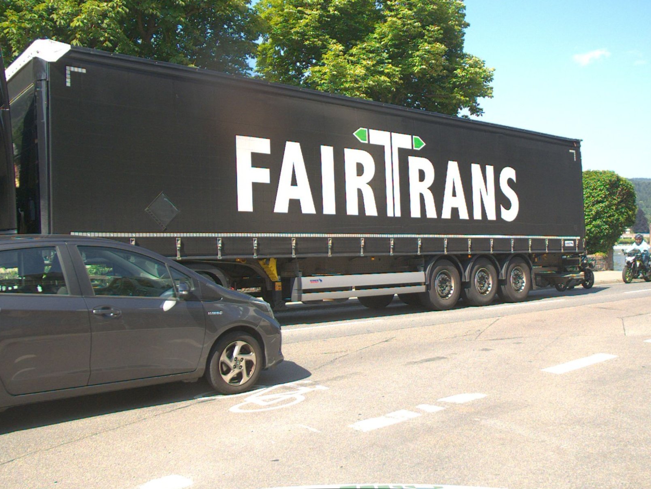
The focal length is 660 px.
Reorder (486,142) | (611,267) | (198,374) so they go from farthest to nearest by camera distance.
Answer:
1. (611,267)
2. (486,142)
3. (198,374)

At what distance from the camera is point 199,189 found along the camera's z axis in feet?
33.7

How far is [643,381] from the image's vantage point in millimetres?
6833

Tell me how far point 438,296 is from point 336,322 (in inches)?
114

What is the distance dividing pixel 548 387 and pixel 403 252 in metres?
6.57

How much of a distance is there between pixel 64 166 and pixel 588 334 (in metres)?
7.92

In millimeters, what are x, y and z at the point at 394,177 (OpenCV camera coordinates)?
(1381, -1269, 13014)

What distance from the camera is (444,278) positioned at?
551 inches

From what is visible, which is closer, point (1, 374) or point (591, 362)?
point (1, 374)

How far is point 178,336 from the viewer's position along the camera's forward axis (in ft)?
20.2

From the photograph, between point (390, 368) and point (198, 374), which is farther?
point (390, 368)

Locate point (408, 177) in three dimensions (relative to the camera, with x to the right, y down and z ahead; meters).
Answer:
(1.70, -1.31, 13.30)

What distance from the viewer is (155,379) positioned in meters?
5.92

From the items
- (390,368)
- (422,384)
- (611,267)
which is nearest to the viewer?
(422,384)

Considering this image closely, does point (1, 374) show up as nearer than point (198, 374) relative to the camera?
Yes

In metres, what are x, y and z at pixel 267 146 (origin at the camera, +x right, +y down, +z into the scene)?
(-0.99, -1.57, 11.18)

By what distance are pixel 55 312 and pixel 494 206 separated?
11383 mm

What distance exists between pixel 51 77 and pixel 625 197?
26.8 metres

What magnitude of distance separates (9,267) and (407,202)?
9.14m

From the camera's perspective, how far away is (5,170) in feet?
29.0

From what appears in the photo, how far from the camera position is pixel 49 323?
5390mm

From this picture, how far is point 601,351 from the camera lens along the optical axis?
336 inches

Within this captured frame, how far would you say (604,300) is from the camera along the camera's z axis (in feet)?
49.2
